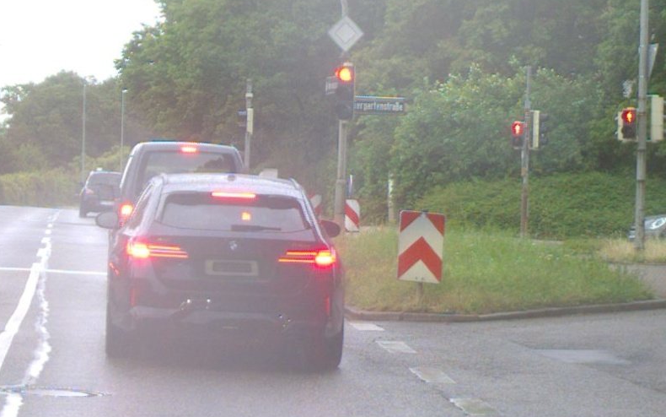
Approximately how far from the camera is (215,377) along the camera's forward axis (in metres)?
21.8

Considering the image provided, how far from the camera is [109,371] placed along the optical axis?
22.0m

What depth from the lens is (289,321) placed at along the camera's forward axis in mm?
22323

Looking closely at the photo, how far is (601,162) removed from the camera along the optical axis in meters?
73.4

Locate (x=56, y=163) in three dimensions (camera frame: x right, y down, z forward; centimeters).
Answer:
(-212, -34, 2217)

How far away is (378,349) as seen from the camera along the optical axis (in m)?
25.5

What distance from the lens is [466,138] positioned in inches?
2958

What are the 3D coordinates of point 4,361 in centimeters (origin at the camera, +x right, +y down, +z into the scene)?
(-251, 116, 2210)

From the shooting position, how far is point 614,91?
74.4 metres

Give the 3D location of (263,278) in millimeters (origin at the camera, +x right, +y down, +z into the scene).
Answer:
(-533, 538, 22205)

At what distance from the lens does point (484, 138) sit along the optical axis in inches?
2957

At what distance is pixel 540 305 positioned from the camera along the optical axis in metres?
31.7
